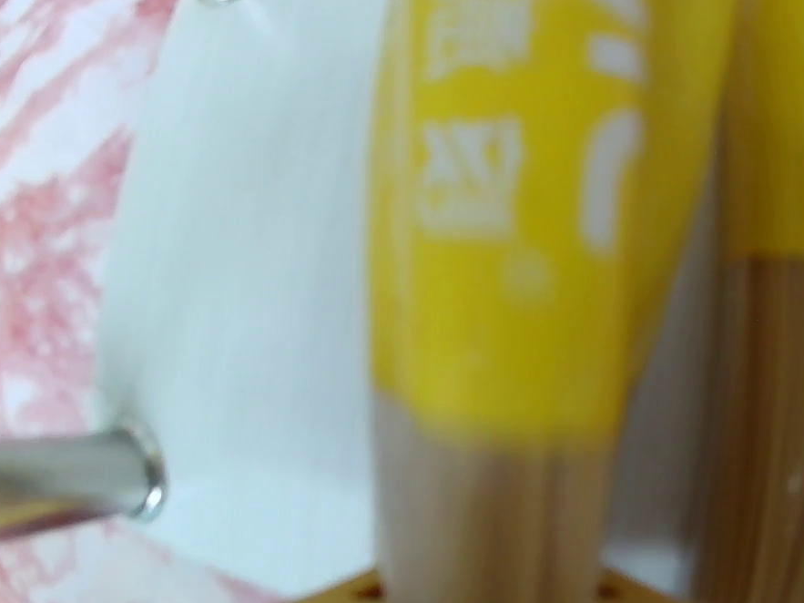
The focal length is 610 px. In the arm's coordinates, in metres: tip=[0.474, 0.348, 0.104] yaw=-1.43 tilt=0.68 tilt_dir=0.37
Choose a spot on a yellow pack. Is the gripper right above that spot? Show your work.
Yellow pack: pixel (547, 101)
Going straight down, the gripper lands at: (502, 596)
Error right in the picture ≈ 0.012 m
Error up in the picture ≈ 0.059 m
Picture right, in the arm's axes = (cos(yaw), sin(yaw)) = (cos(-1.43), sin(-1.43)) = (0.140, -0.990)
Picture up, in the arm's axes = (-sin(yaw), cos(yaw)) = (0.990, 0.140)
Move = error right · picture right + error up · picture up = 0.012 · (0.140, -0.990) + 0.059 · (0.990, 0.140) = (0.060, -0.004) m
Target = tip + move = (0.474, 0.348) + (0.060, -0.004) = (0.534, 0.344) m
Distance to move = √(0.060² + (-0.004)²) = 0.060 m
Lined up (within 0.02 m)? 0.060 ≥ 0.02, so no
